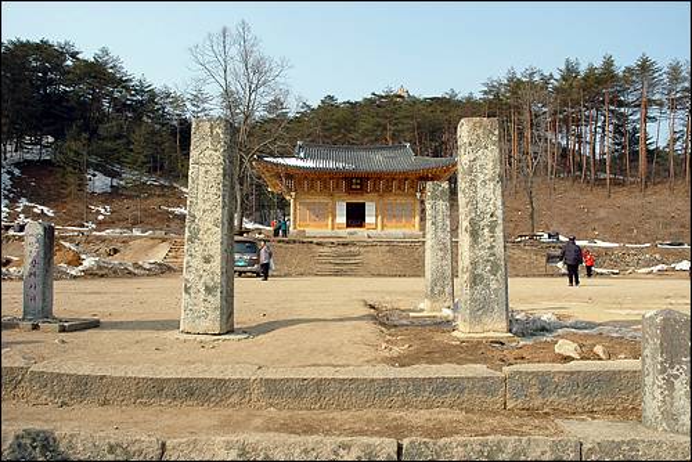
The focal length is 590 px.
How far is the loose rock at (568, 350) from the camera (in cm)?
676.2
